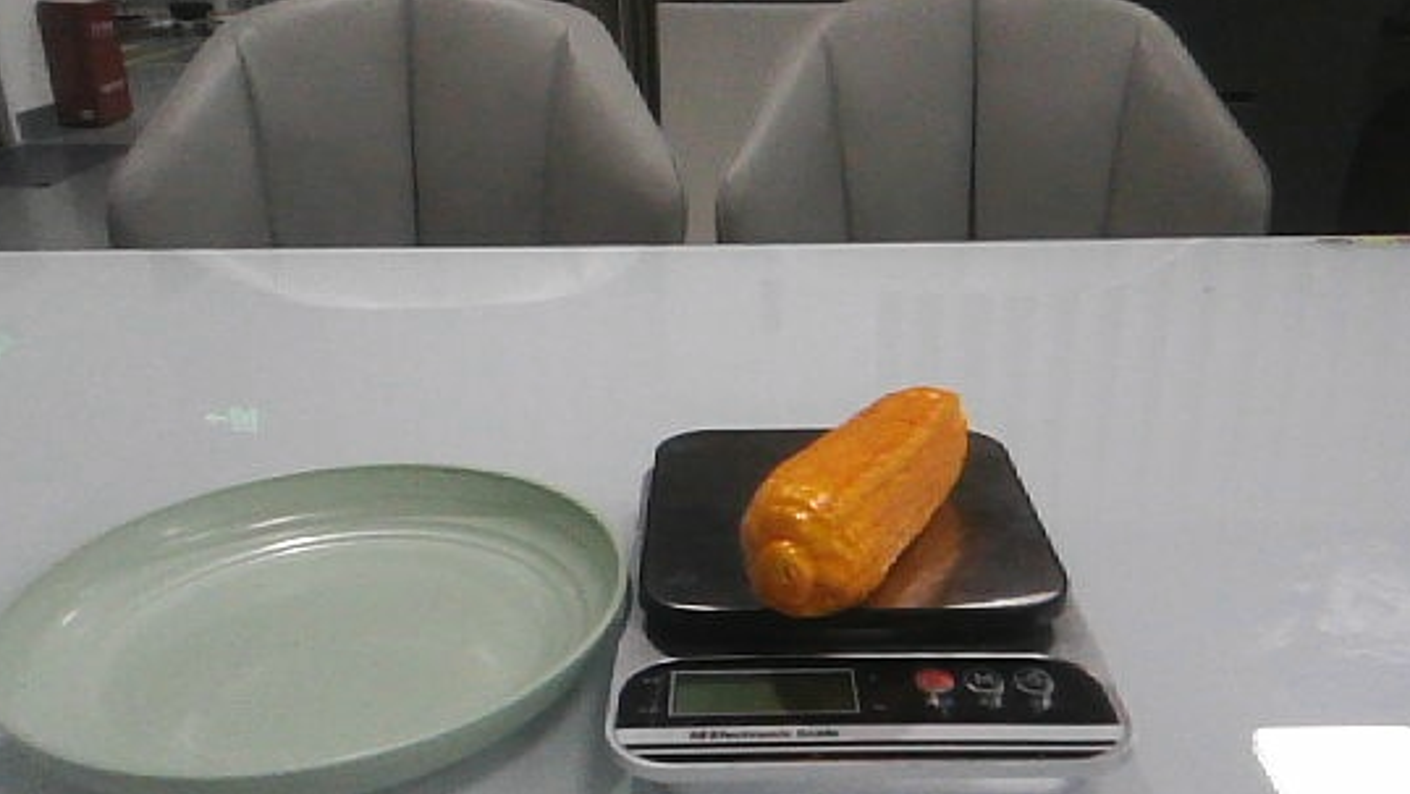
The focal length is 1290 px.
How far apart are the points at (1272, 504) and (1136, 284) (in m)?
0.341
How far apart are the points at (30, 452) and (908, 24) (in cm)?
89.0
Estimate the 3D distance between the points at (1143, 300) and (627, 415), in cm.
37.2
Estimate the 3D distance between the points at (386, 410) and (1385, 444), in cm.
49.2
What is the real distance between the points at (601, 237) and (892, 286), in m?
0.369
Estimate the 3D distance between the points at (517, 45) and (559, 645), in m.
0.906
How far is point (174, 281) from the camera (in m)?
0.899
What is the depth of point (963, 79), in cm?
123.3
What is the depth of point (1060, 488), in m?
0.566
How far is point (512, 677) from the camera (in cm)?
41.9
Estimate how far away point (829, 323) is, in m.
0.798
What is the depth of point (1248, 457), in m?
0.600
